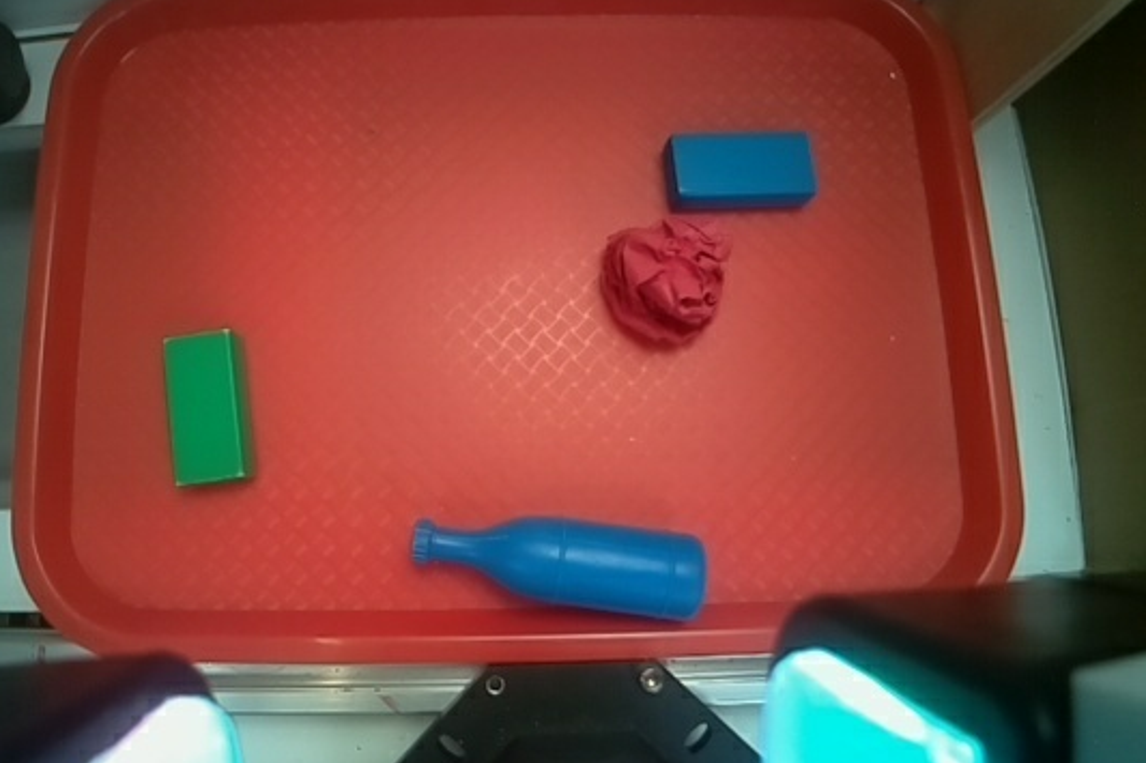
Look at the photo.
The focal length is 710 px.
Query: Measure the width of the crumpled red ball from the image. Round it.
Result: Side to side, the width of the crumpled red ball is about 0.05 metres.
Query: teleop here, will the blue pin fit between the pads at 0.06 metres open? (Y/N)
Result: Y
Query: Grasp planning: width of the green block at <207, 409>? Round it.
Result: The true width of the green block at <207, 409> is 0.04 metres.
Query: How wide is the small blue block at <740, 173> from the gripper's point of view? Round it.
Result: A grasp on the small blue block at <740, 173> requires a jaw opening of about 0.03 metres.
